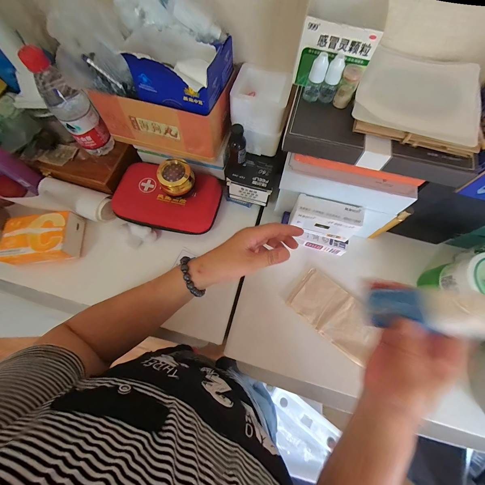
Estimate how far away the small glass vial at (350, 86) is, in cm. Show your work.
Edge pixels: (356, 64), (339, 108)
Physical size ≈ 5.9 cm
Apparent size = √((356 - 339)² + (108 - 64)²) = 47 px
Focal length ≈ 230 px
Distance from the camera = focal length × physical size / apparent size = 230 × 5.9 / 47 = 28.9 cm
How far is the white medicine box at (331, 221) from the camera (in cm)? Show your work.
Edge pixels: (292, 209), (361, 227)
Physical size ≈ 12.7 cm
Apparent size = √((361 - 292)² + (227 - 209)²) = 71 px
Distance from the camera = focal length × physical size / apparent size = 230 × 12.7 / 71 = 41.1 cm
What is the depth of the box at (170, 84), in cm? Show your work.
Edge pixels: (122, 55), (233, 56)
Physical size ≈ 15.8 cm
Apparent size = √((233 - 122)² + (56 - 55)²) = 111 px
Distance from the camera = focal length × physical size / apparent size = 230 × 15.8 / 111 = 32.7 cm
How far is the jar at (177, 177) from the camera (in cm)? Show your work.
Edge pixels: (156, 176), (194, 176)
Physical size ≈ 7.1 cm
Apparent size = 194 - 156 = 38 px
Distance from the camera = focal length × physical size / apparent size = 230 × 7.1 / 38 = 43.0 cm
